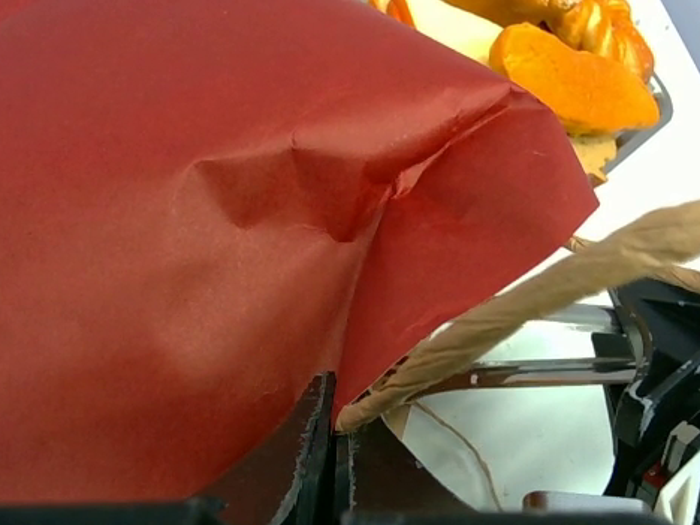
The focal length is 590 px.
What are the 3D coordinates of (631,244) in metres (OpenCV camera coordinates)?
(0.053, -0.003, 0.106)

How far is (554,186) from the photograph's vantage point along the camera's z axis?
0.455 ft

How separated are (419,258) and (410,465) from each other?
0.208 ft

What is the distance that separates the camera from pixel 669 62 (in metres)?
0.648

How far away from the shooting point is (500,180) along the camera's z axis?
0.146 meters

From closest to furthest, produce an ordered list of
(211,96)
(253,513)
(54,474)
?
(253,513) < (54,474) < (211,96)

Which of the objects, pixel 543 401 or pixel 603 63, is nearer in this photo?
pixel 543 401

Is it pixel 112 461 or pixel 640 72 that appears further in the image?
pixel 640 72

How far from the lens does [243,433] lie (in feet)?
0.505

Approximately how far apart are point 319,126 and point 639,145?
50.7cm

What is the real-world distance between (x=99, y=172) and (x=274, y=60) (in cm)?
5.6

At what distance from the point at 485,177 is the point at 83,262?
10.3cm

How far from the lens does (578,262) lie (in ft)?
0.358

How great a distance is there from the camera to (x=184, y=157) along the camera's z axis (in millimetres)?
152

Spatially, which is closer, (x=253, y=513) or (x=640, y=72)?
(x=253, y=513)

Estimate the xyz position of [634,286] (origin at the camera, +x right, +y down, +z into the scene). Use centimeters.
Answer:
(13.5, 1.1, 26.9)

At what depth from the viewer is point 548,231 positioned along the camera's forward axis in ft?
0.432

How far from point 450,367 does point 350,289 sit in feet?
0.171

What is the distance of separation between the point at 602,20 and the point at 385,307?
1.688 ft

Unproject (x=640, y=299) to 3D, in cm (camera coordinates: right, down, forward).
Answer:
(13.3, 1.7, 25.9)

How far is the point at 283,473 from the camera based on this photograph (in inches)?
3.42

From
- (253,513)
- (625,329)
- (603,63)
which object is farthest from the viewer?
(603,63)

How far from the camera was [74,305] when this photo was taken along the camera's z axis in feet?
0.474
